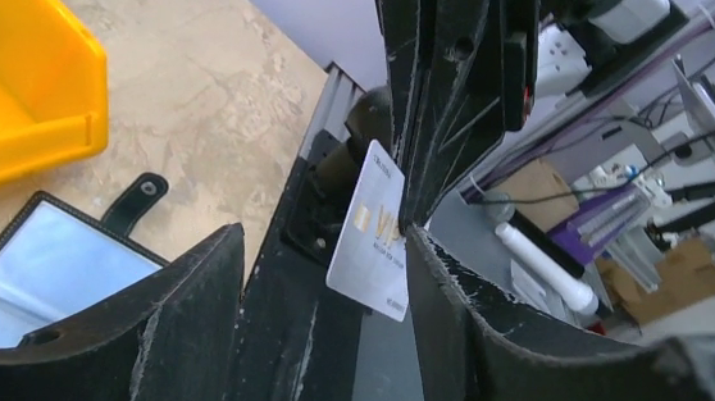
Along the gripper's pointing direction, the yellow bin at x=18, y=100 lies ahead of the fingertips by 7in.
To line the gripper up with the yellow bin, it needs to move 8in to the left.
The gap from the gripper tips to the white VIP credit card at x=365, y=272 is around 2in.
